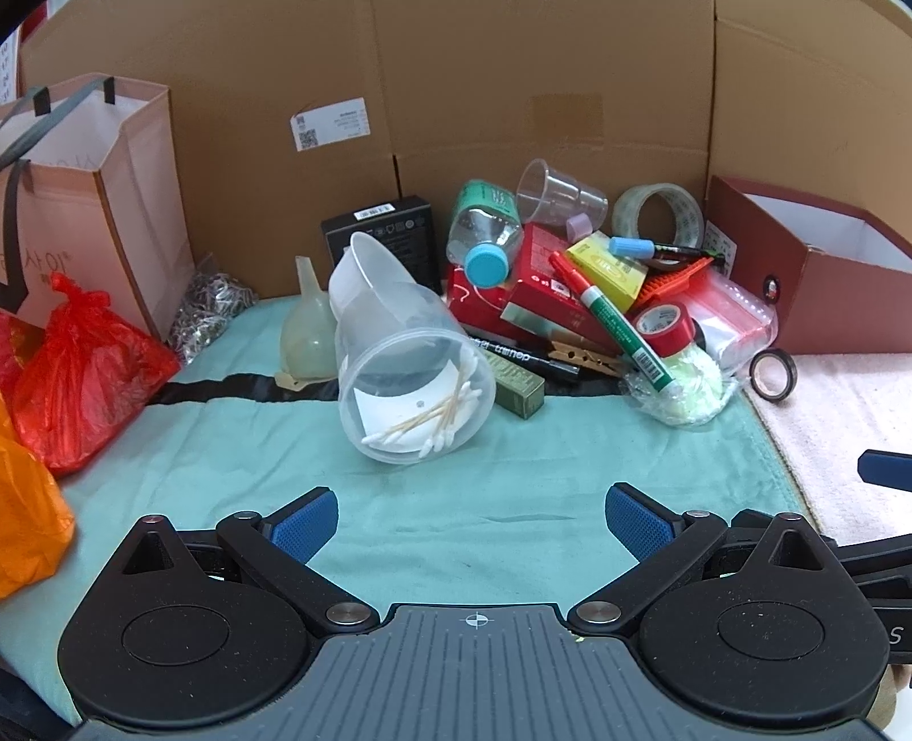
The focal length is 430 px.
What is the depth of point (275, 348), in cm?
38.5
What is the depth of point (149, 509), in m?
0.241
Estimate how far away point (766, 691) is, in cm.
3.5
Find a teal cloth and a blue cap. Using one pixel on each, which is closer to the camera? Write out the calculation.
Teal cloth: pixel (499, 521), depth ≈ 23.2 cm
Blue cap: pixel (485, 266), depth ≈ 29.6 cm
Compare the depths: 23.2 < 29.6
Answer: teal cloth
